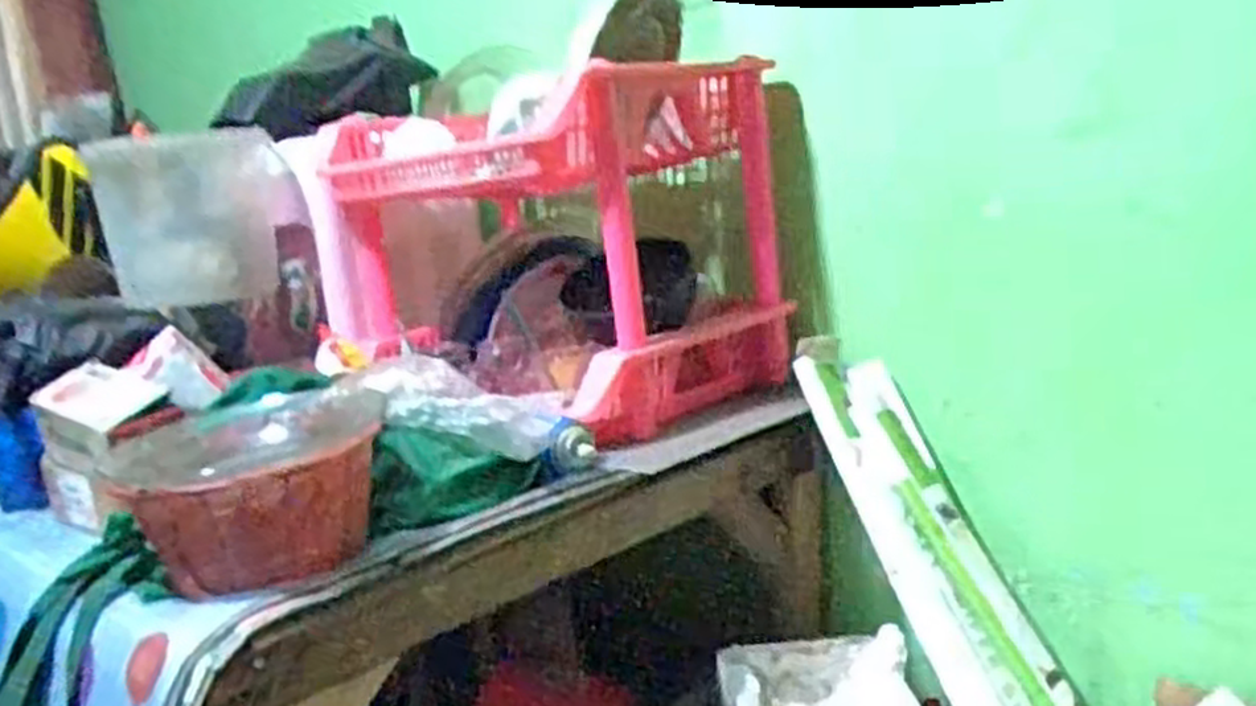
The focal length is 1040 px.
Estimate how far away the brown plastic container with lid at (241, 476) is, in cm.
80.5
